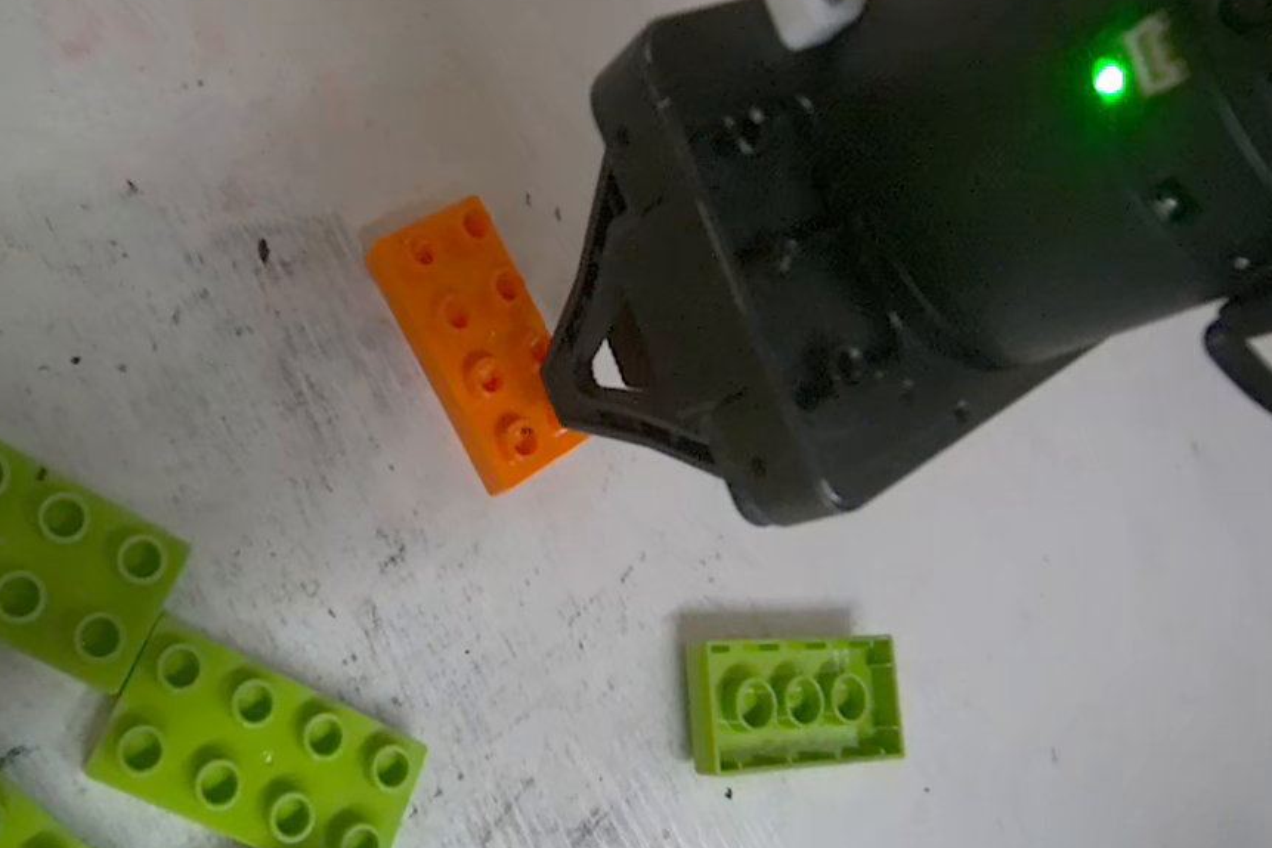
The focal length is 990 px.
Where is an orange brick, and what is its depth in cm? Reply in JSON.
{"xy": [443, 272], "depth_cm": 23.3}
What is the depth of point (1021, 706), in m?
0.31
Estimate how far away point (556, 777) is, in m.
0.24
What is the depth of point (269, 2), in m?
0.24
